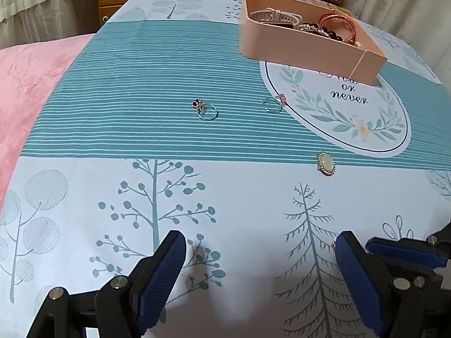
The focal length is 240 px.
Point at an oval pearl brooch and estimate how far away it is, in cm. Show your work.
Location: (326, 164)
Edge pixels: (325, 151), (326, 176)
Size in pixels = √((326 - 325)² + (176 - 151)²) = 25 px
True size ≈ 2.0 cm
Depth = focal length × true size / size in pixels = 240 × 2.0 / 25 = 19.2 cm
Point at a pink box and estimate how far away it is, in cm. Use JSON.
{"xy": [310, 45], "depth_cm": 23.2}
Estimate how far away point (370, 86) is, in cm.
28.2
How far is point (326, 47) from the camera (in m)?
0.234
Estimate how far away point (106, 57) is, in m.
0.204
